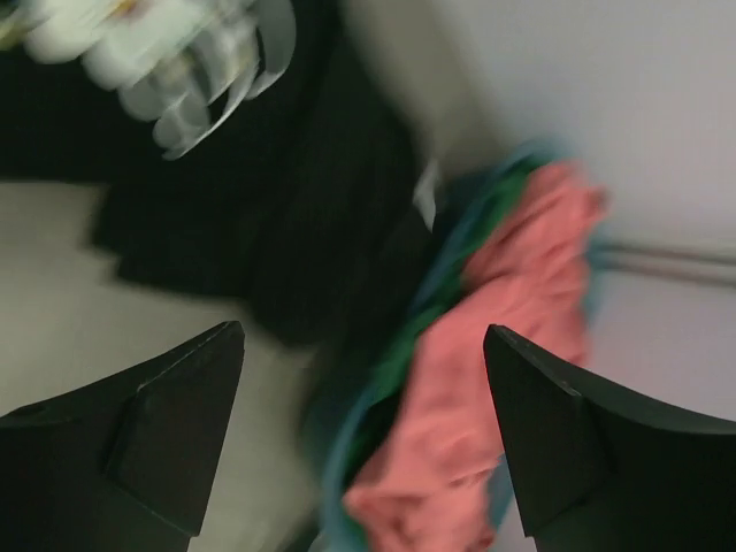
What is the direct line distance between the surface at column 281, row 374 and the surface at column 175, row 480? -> 0.228 metres
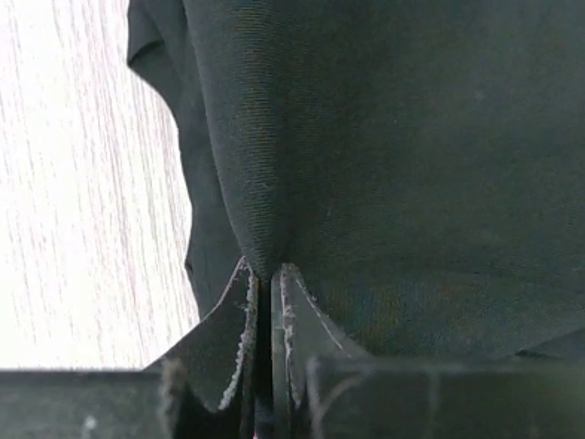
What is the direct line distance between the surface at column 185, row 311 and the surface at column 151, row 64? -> 0.141 metres
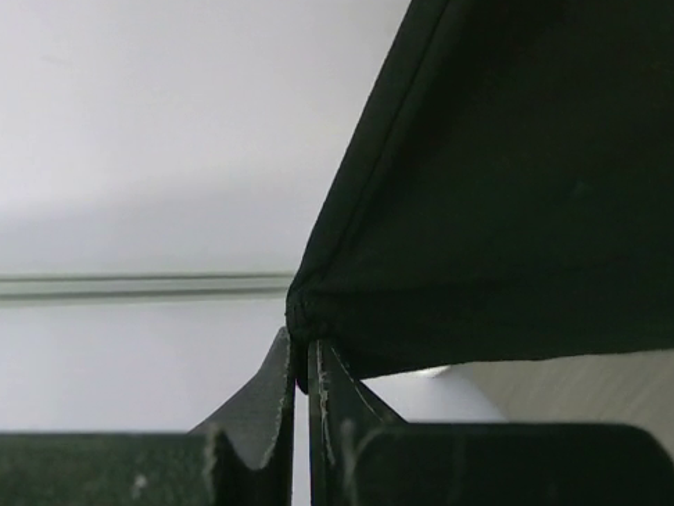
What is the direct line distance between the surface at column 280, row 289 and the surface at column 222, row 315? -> 0.103 metres
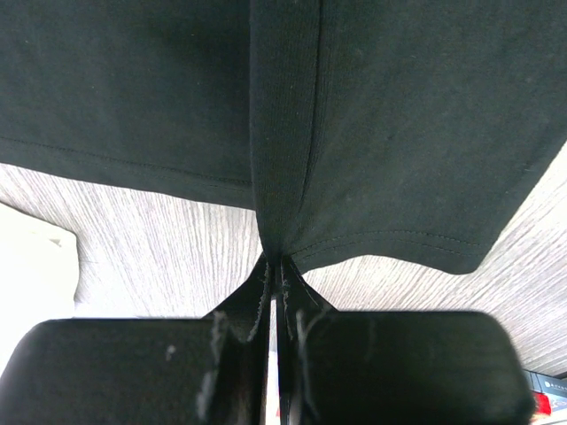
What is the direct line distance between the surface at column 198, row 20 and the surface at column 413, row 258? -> 0.168 metres
